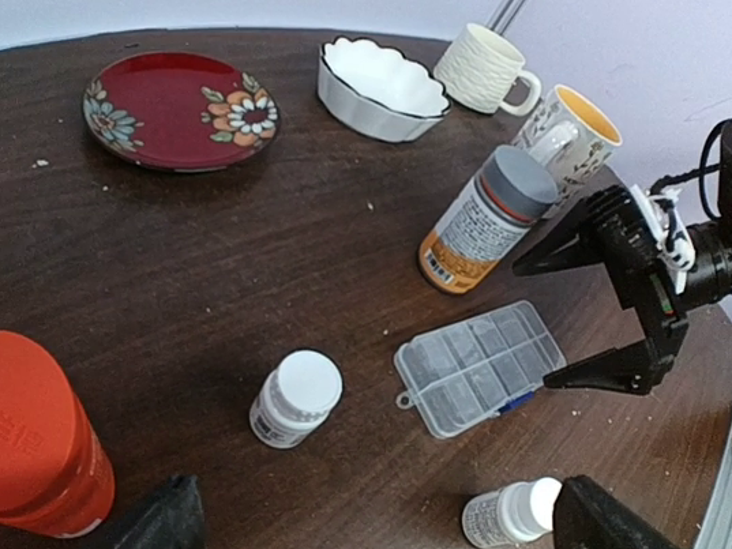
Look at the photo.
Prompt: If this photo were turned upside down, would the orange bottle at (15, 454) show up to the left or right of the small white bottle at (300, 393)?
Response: Right.

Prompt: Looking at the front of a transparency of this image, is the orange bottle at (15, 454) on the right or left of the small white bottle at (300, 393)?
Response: Left.

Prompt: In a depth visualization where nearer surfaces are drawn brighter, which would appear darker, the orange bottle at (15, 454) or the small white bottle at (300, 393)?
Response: The small white bottle.

